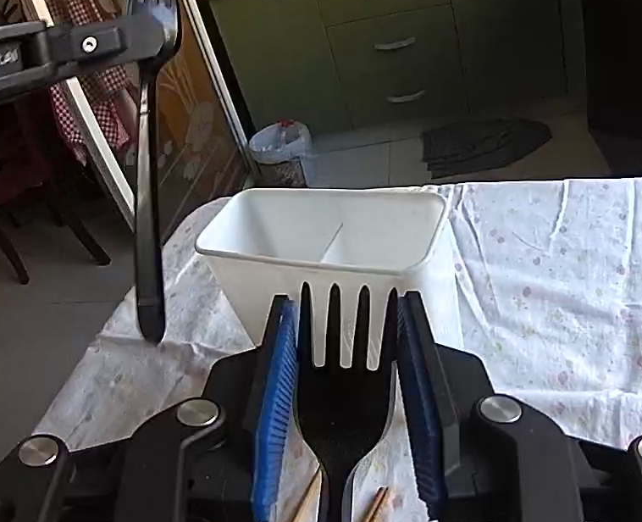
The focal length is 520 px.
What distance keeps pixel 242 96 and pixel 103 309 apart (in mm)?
1014

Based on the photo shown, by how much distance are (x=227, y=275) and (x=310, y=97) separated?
1787 millimetres

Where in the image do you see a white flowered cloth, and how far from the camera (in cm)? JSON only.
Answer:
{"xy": [581, 333], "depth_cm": 36.2}

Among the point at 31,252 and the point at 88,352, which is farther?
the point at 31,252

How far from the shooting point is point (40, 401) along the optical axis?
149.2 cm

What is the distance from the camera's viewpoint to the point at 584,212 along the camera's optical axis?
455mm

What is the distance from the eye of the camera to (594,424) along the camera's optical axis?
30.4cm

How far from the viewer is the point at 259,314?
1.072 feet

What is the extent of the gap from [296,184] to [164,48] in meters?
1.793

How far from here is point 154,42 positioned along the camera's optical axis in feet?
0.619

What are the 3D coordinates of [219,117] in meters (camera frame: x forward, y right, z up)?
(1.889, -0.385, 0.533)

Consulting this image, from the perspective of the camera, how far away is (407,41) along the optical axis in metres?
1.760

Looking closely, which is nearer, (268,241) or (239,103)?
(268,241)

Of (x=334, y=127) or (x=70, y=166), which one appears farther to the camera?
(x=334, y=127)

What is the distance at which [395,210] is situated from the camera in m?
0.288

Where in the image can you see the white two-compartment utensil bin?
[327,255]

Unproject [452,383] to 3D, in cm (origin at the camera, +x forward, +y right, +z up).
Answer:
(8.9, 2.3, -2.2)

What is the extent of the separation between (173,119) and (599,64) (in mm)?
1322

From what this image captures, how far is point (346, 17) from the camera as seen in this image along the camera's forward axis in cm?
172.9
